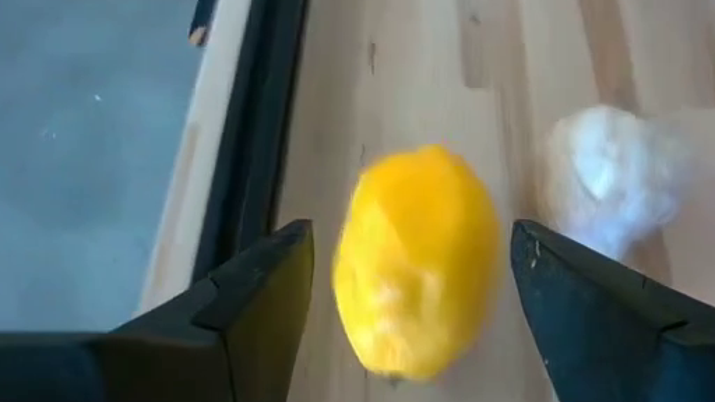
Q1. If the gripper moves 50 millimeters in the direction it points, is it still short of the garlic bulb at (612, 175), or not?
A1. no

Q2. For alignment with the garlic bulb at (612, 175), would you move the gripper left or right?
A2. right

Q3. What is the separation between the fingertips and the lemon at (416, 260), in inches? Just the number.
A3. 0.3

